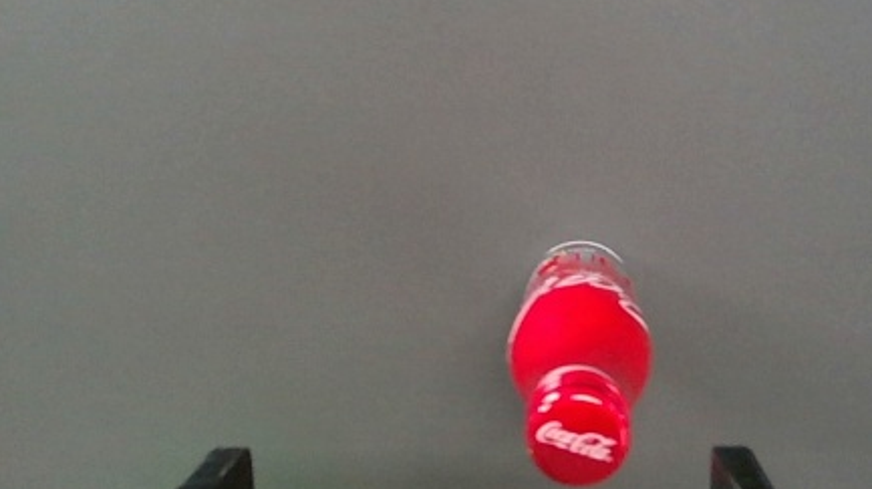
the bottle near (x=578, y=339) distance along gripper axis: 9.7 centimetres
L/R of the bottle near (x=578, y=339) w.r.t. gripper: Right
